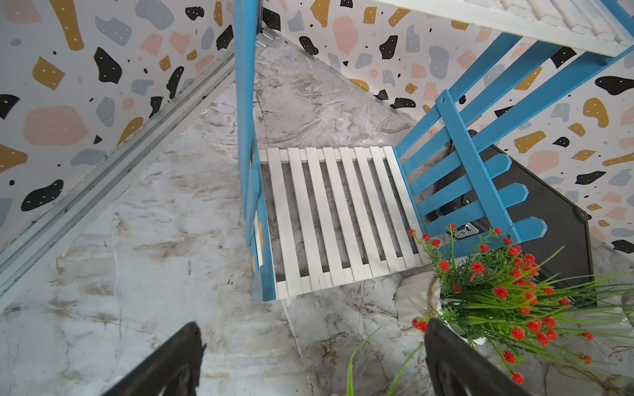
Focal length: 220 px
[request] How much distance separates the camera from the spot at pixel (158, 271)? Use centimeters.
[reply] 26.4 cm
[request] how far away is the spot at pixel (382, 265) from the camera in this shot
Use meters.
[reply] 0.330 m
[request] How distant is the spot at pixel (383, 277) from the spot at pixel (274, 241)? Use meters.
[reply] 0.173 m
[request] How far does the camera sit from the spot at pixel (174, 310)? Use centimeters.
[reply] 25.4 cm
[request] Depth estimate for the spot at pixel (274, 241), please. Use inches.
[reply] 12.3 in
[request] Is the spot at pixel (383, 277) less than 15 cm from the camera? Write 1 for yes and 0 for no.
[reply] 0
